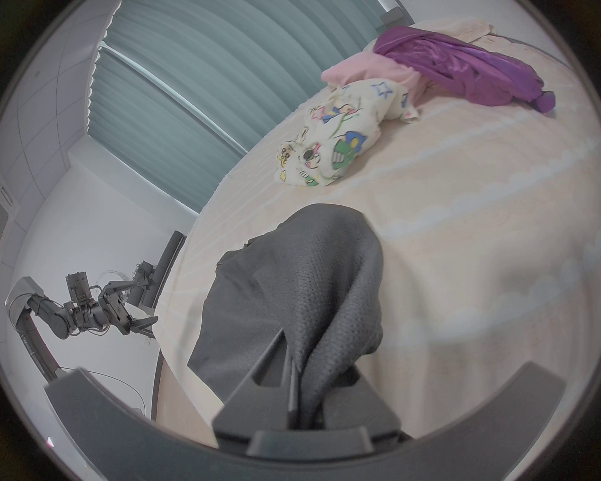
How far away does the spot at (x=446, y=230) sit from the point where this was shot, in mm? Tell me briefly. The z-distance from the camera to the spot at (x=446, y=230) is 90 mm.
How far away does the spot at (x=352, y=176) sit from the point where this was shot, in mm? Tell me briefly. The z-distance from the camera to the spot at (x=352, y=176) is 183 mm.
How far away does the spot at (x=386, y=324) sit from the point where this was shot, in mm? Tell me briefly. The z-distance from the camera to the spot at (x=386, y=324) is 91 mm.
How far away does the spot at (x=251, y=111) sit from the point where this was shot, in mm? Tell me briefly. The z-distance from the camera to the spot at (x=251, y=111) is 1208 mm.
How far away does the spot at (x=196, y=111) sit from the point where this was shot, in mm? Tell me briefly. The z-distance from the camera to the spot at (x=196, y=111) is 1146 mm.
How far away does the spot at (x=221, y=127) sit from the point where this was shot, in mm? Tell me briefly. The z-distance from the camera to the spot at (x=221, y=127) is 1328 mm.
